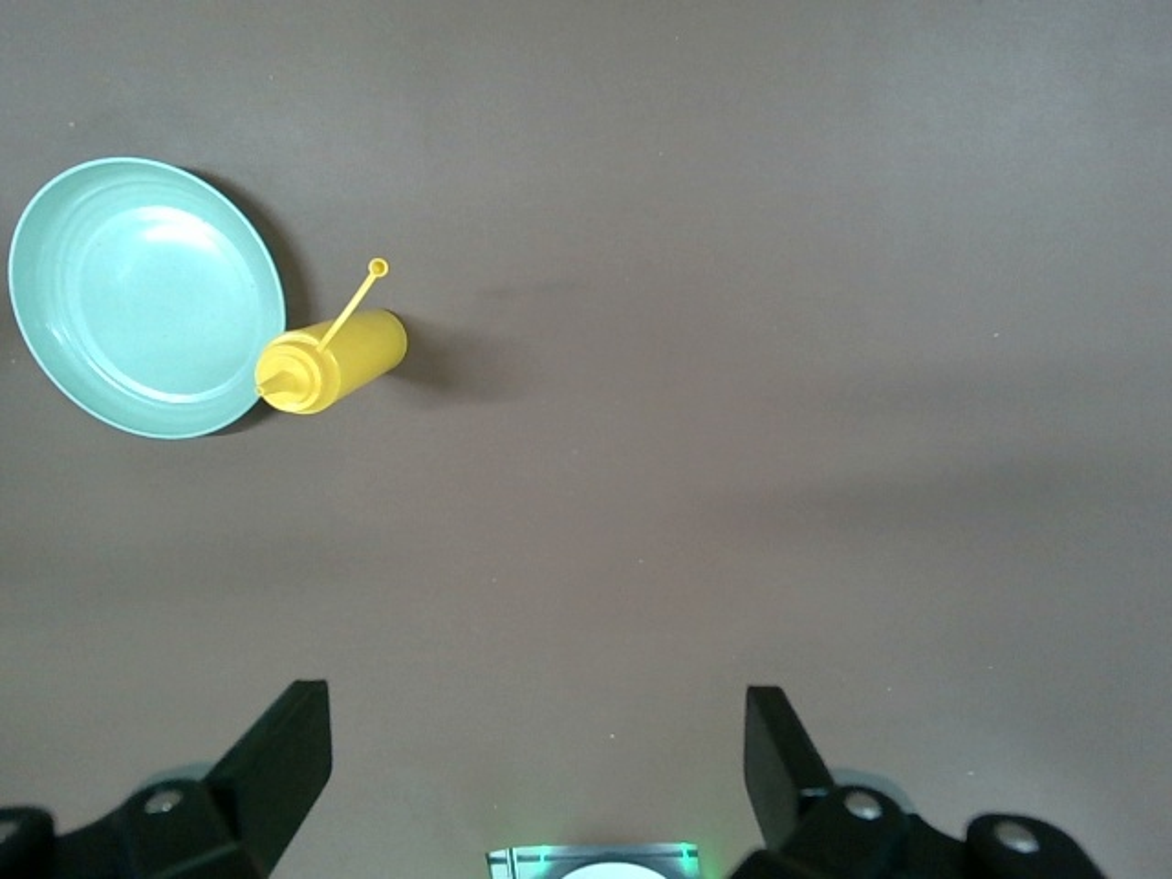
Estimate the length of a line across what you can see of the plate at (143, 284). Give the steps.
True size ~ 19.5 cm
Edge pixels: (99, 417), (188, 174)
Apparent size = sqrt((188 - 99)**2 + (417 - 174)**2) = 259 px
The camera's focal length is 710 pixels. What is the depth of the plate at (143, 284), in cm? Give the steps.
Distance from the camera = focal length * true size / apparent size = 710 * 19.5 / 259 = 53.5 cm
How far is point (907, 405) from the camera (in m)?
0.53
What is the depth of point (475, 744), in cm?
63.0
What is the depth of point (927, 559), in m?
0.57
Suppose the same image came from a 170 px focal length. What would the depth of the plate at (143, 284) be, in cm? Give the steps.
Distance from the camera = focal length * true size / apparent size = 170 * 19.5 / 259 = 12.8 cm
